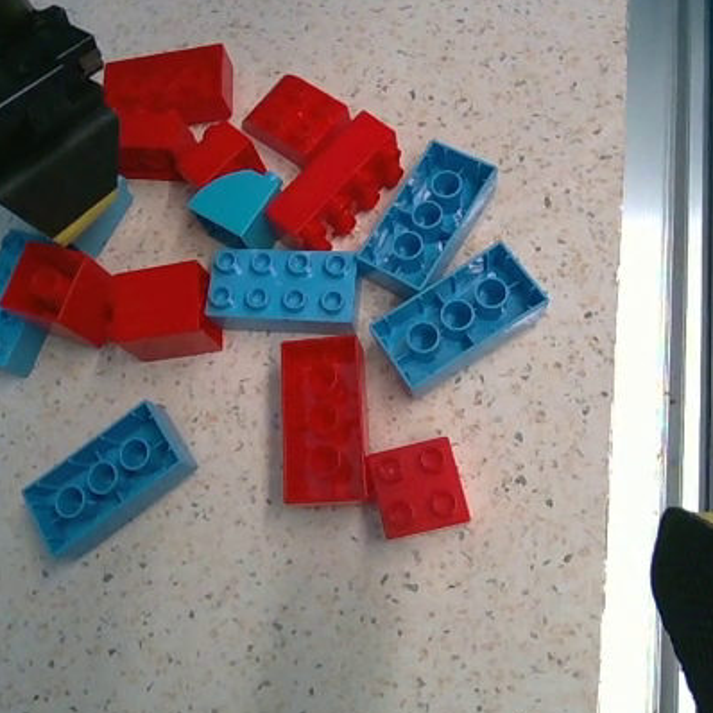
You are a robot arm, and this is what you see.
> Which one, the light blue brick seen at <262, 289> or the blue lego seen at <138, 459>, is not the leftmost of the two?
the light blue brick
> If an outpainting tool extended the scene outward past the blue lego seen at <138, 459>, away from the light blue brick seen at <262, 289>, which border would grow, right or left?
left
